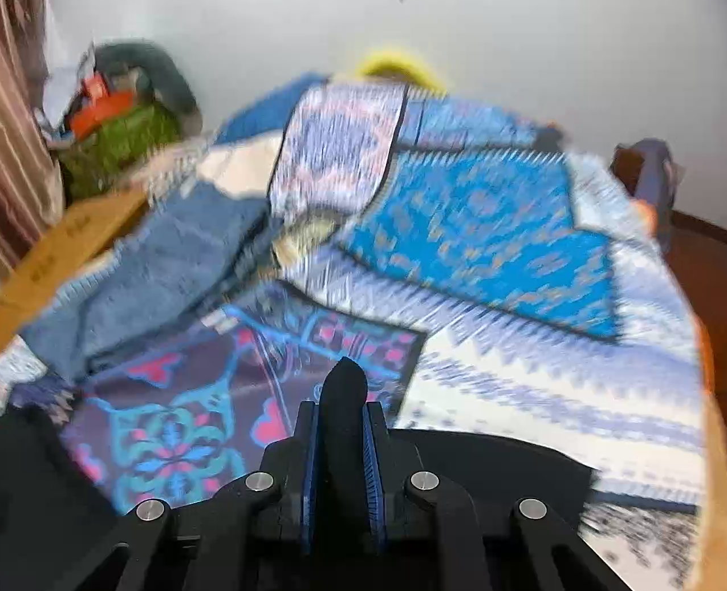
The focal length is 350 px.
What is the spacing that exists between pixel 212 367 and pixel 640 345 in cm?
31.4

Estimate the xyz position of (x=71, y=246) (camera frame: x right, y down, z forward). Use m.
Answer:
(-0.608, -0.122, 0.549)

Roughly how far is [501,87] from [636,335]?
1.209 metres

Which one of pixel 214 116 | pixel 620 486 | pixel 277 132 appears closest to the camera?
pixel 620 486

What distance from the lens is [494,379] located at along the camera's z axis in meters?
0.206

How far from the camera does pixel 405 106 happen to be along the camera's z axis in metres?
0.509

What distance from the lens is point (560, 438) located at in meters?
0.178

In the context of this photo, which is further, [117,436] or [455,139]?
[455,139]

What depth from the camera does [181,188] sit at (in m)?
0.518

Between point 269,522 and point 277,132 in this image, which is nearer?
point 269,522

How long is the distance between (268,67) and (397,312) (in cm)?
138.1

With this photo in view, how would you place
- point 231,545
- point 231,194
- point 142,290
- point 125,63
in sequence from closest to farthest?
1. point 231,545
2. point 142,290
3. point 231,194
4. point 125,63

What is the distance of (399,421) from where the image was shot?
19.0 centimetres

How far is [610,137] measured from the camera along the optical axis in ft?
3.435

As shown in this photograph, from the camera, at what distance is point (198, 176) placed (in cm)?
52.1

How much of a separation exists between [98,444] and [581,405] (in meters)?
0.321

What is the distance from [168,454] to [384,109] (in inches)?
21.28

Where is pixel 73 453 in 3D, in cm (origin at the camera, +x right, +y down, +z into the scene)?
(-19.3, 10.1, 15.7)

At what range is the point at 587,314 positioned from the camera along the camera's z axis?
0.775 ft

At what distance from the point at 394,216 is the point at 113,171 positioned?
1.416 m

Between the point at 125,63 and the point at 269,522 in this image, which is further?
the point at 125,63

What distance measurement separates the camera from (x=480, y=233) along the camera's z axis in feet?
1.011

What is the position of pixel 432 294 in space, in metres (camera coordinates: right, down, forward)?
(0.051, -0.001, 0.257)
